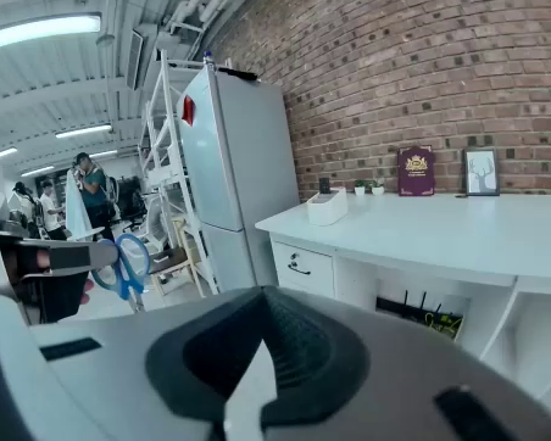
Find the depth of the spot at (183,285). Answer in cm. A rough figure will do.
183 centimetres from the camera.
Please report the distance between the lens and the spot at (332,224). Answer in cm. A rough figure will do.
It's 65 centimetres away.
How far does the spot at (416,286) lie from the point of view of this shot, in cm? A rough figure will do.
Its depth is about 87 centimetres.
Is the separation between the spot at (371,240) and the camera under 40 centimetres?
No.
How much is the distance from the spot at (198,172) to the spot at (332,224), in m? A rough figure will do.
Best guess: 0.84 metres.
